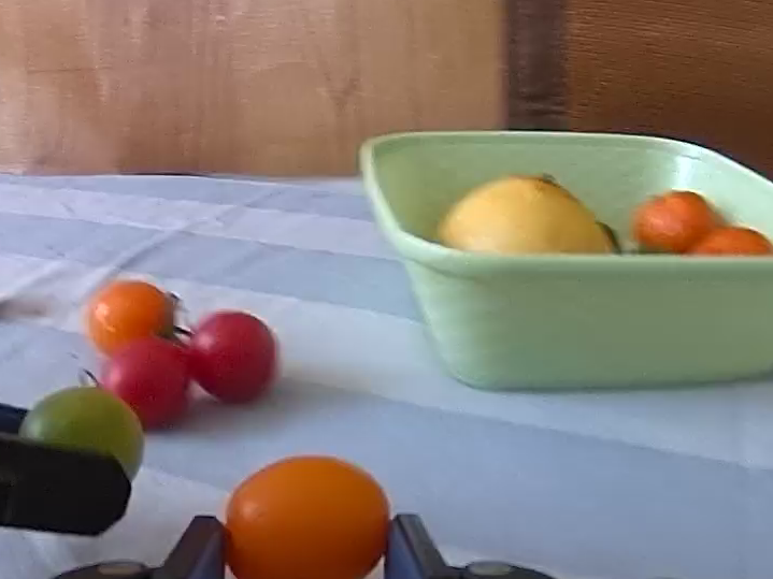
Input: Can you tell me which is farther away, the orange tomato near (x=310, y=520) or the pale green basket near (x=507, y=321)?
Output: The more distant is the pale green basket.
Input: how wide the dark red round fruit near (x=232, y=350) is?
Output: I'd estimate 2.8 cm.
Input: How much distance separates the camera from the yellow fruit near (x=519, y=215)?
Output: Somewhere near 25.2 cm.
